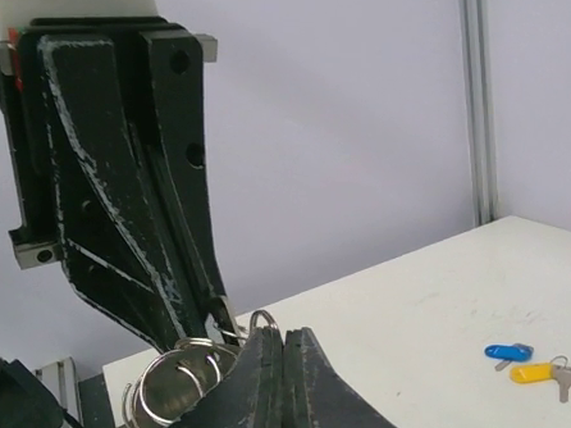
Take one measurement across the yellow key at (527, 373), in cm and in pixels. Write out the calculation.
Physical size ≈ 3.9 cm
Opposite edges: (511, 376), (552, 371)
Size in pixels = √((552 - 511)² + (376 - 371)²) = 41 px
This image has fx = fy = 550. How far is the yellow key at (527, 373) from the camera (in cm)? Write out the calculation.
Depth = focal length × physical size / size in pixels = 550 × 3.9 / 41 = 52.3 cm
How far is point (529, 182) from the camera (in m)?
0.88
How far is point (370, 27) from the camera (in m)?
0.80
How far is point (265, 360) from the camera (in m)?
0.11
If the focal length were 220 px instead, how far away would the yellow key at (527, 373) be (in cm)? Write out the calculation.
Depth = focal length × physical size / size in pixels = 220 × 3.9 / 41 = 20.9 cm
